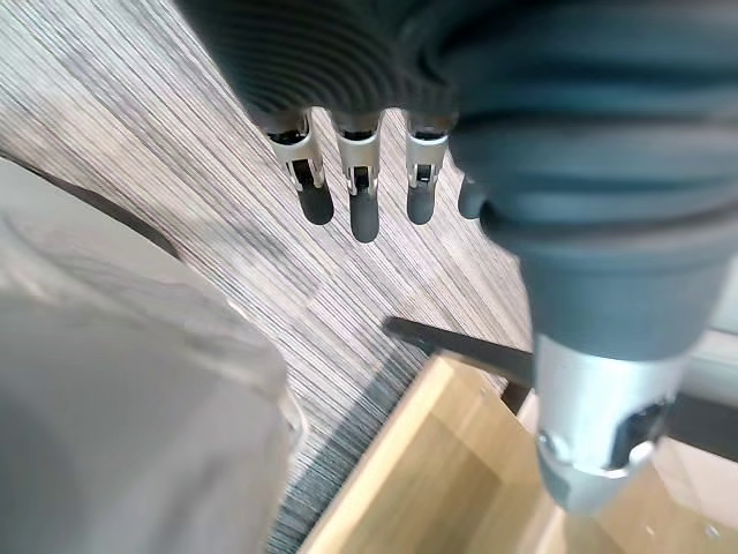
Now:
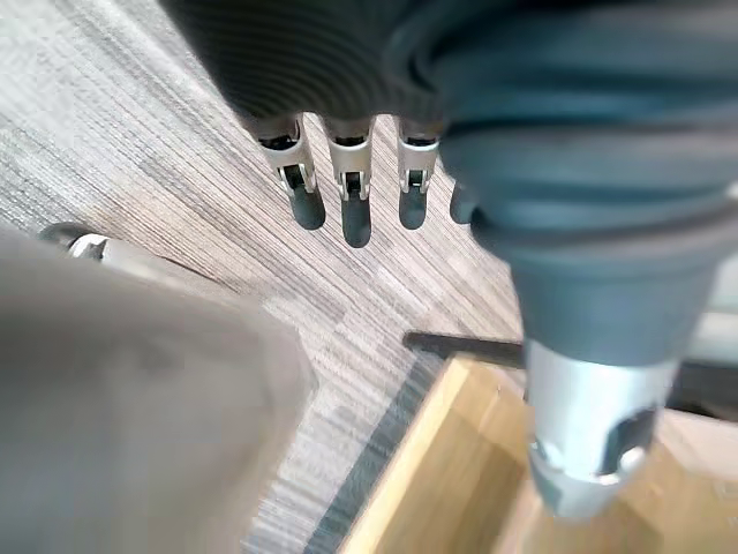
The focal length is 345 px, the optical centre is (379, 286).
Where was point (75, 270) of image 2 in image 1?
out of view
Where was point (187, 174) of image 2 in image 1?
[127, 81]
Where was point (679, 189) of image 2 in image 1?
on the gripper
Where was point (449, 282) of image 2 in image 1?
[440, 264]
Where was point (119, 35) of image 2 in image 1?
out of view
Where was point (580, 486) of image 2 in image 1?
on the gripper
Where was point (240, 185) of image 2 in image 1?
[200, 108]
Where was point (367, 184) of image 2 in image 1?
moved
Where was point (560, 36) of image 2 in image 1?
on the gripper
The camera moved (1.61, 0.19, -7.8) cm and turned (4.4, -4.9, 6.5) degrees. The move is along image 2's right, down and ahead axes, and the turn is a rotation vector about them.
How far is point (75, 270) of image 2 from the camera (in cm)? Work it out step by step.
Match in image 1: out of view, so can't triangulate
Depth by eye: about 14.4 cm
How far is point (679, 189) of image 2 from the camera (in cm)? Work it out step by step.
Match in image 1: it moves with the camera, so can't triangulate
Depth by eye: about 4.0 cm
